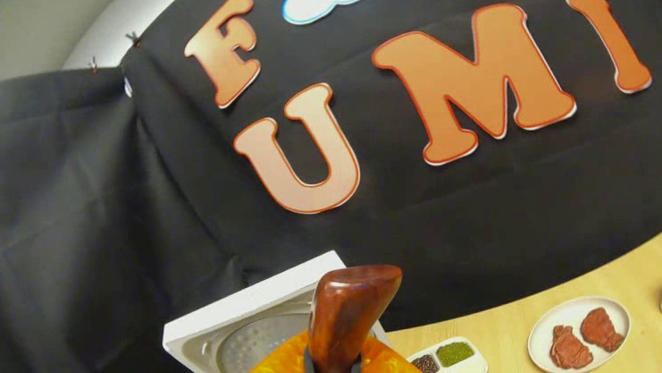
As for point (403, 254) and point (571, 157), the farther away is point (403, 254).
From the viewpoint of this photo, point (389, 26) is 51.9 centimeters away.
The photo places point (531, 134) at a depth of 48.3 centimeters.
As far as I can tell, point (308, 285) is 22.6 centimeters from the camera.
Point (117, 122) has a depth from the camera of 74.1 centimeters.
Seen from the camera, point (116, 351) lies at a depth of 42.0 centimeters.
